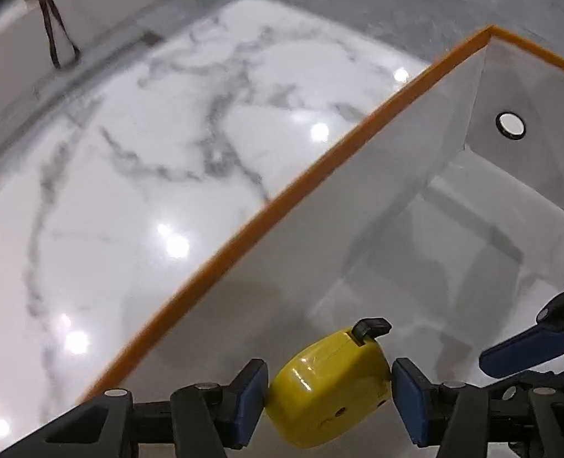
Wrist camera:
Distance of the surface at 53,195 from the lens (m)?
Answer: Approximately 0.354 m.
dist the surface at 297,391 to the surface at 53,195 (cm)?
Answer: Around 33.2 cm.
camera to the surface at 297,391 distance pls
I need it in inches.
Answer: Close to 5.0 in.
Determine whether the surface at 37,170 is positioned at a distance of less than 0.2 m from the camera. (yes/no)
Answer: no
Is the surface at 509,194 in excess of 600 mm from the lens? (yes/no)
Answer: no
